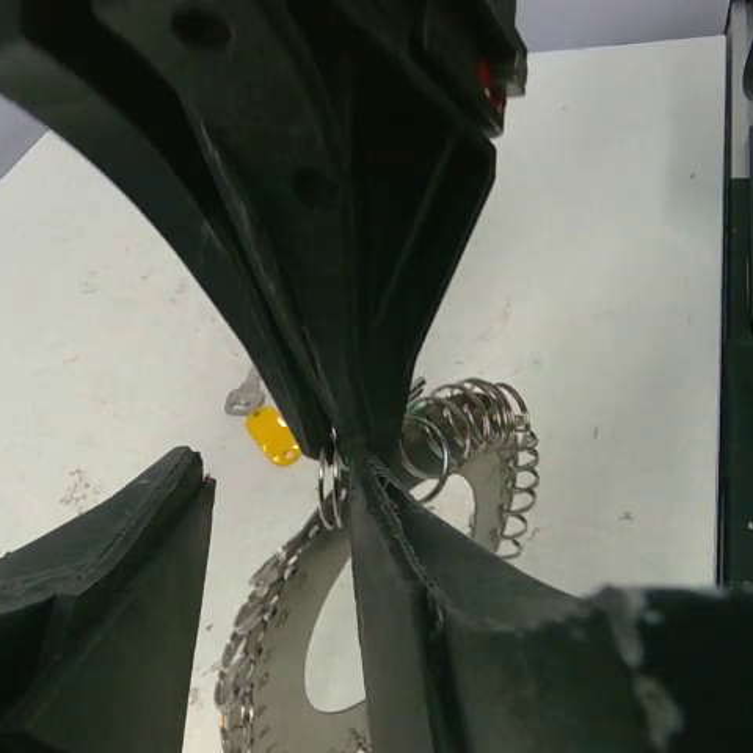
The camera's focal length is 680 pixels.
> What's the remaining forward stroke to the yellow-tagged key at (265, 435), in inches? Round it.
6 inches.
